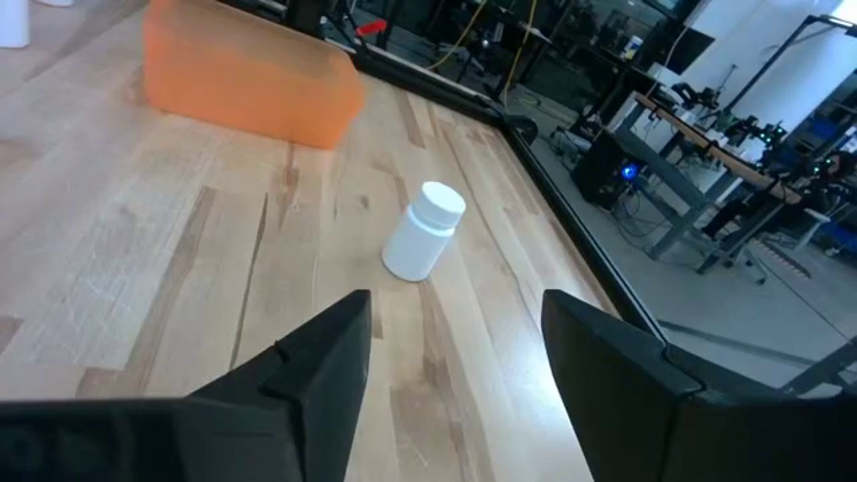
2 centimetres wide hole, the bottle near (418,241) pass or not

no

